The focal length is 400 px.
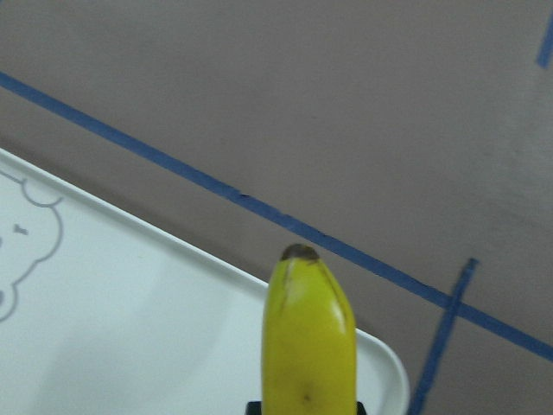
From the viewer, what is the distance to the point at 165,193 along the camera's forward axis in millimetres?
288

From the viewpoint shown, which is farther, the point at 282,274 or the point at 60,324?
the point at 60,324

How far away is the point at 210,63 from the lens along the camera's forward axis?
1.003 ft

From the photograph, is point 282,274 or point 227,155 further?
point 227,155

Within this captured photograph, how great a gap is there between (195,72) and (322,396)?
25.0cm

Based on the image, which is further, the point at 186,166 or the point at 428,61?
the point at 428,61

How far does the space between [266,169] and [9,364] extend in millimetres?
216

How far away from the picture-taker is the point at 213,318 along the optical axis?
0.273 m

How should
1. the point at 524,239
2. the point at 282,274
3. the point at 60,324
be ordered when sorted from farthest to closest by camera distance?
the point at 524,239
the point at 60,324
the point at 282,274

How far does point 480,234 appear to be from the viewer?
29.1 centimetres

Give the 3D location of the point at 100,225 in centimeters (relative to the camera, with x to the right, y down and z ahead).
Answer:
(-12.3, 1.1, 28.0)

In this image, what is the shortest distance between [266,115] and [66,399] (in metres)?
0.237

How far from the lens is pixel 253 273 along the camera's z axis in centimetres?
28.0

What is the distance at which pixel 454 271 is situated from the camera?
28.6 cm

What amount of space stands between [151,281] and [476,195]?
0.241 meters

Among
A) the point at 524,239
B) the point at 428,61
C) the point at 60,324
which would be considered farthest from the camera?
the point at 428,61

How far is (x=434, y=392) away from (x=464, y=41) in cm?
26.4

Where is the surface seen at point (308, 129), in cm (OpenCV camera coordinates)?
(2.4, -6.0, 30.0)

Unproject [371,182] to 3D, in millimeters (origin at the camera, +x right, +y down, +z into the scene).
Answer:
(69, -20, 295)

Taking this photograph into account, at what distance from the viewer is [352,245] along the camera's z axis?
0.940 feet

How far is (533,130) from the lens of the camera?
30.6 centimetres

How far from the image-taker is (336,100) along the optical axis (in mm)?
304

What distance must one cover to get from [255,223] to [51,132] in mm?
163
